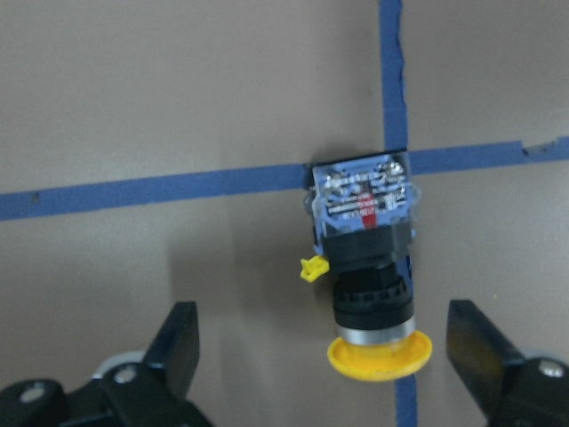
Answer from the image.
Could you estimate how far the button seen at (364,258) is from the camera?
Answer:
14.3 centimeters
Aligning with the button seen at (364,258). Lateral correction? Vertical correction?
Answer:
1.4 centimeters to the right; 2.6 centimeters up
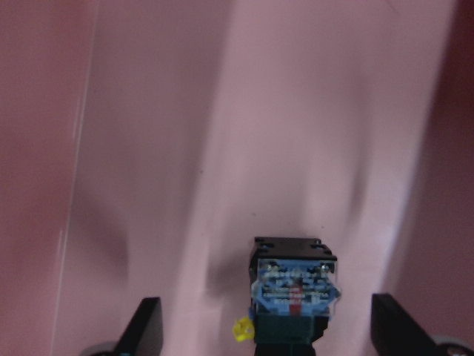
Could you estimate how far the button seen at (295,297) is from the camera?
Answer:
14.1 centimeters
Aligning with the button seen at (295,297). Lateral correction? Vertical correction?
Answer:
1.2 centimeters to the right; 1.1 centimeters up
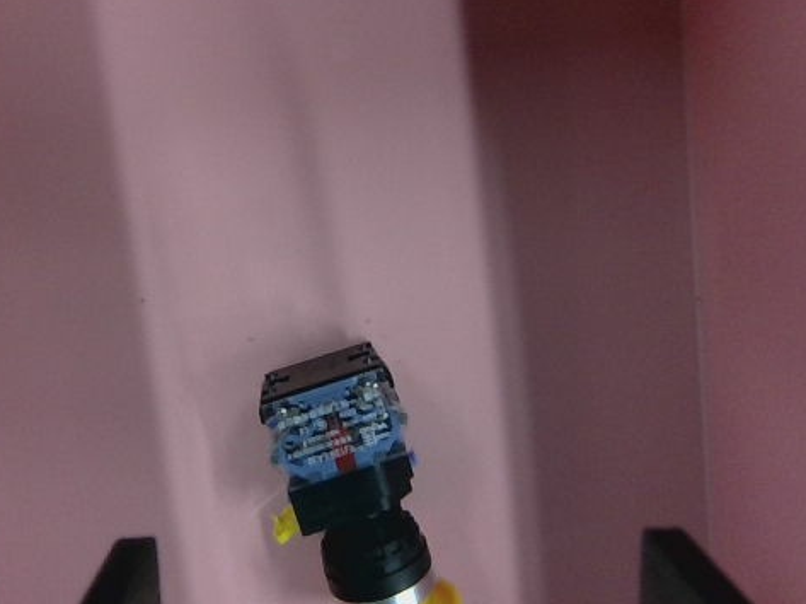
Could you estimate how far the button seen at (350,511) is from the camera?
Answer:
20.5 centimeters
